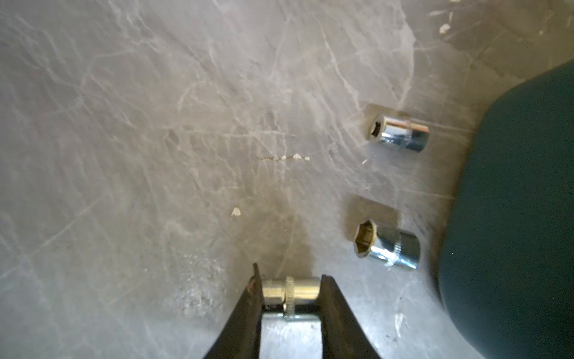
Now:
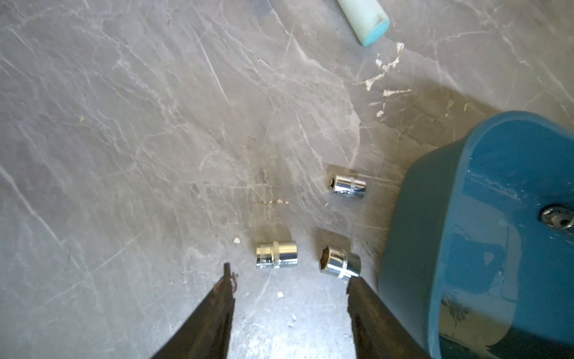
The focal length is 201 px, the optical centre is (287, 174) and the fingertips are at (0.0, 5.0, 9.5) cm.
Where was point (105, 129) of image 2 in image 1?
[31, 45]
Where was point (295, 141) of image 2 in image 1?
[319, 68]
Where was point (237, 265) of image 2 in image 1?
[238, 245]
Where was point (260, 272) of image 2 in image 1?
[270, 255]
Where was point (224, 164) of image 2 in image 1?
[215, 101]
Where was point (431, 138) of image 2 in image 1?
[517, 67]
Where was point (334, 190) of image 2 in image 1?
[380, 139]
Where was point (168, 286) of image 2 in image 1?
[141, 274]
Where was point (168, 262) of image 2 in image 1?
[139, 241]
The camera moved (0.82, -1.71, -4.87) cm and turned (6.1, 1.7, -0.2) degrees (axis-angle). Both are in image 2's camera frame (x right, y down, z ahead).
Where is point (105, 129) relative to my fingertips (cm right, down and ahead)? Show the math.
Match in image 1: (31, 45)
Lens distortion: small
With the camera's turn undone = (31, 45) rotated by (-6.1, -1.7, 0.2) degrees = (32, 68)
Shift in x = 32 - 105 = -73 px
Pixels from centre = 32 - 287 = -255 px
Depth = (focal length * move right - pixels from centre * move ahead) / shift = (201 * 0.82 - (-255) * (-4.87)) / (-73) = (164.82 - 1241.85) / (-73) = -1077.03 / (-73) = 14.8 cm
Right of the camera ≈ -13.5 cm
Down from the camera ≈ -3.1 cm
From the fingertips = (right, down, depth) - fingertips = (-13.5, -3.1, 14.8) - (0.0, 5.0, 9.5) = (-13.5, -8.1, 5.3) cm
Would closing now pinch that exact spot? no
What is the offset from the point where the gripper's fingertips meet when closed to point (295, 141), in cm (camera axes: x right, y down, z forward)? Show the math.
Match in image 1: (319, 68)
Lens distortion: small
With the camera's turn undone = (319, 68) rotated by (-6.1, -1.7, 0.2) degrees = (312, 94)
Shift in y = 94 - 141 = -47 px
Pixels from centre = 94 - 174 = -80 px
Depth = (focal length * move down - pixels from centre * move ahead) / shift = (201 * (-1.71) - (-80) * (-4.87)) / (-47) = (-343.71 - 389.6) / (-47) = -733.31 / (-47) = 15.6 cm
Right of the camera ≈ 0.6 cm
Down from the camera ≈ -2.4 cm
From the fingertips = (right, down, depth) - fingertips = (0.6, -2.4, 15.6) - (0.0, 5.0, 9.5) = (0.6, -7.4, 6.1) cm
Would closing now pinch that exact spot? no
